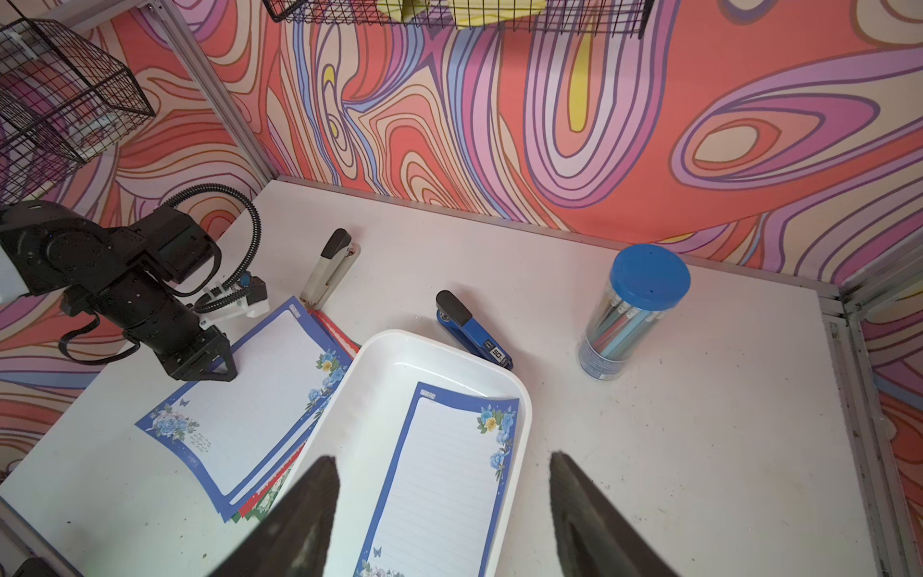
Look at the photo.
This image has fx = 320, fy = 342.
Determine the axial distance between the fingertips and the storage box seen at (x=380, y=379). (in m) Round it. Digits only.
0.33
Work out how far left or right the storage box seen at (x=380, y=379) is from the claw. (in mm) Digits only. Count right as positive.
-107
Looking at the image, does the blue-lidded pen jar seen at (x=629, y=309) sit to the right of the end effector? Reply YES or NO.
YES
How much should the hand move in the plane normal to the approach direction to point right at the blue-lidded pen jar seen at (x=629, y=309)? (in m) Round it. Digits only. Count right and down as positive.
0.18, 0.07
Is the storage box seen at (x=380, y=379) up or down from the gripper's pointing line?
down
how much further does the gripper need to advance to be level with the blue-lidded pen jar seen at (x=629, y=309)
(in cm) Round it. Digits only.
22
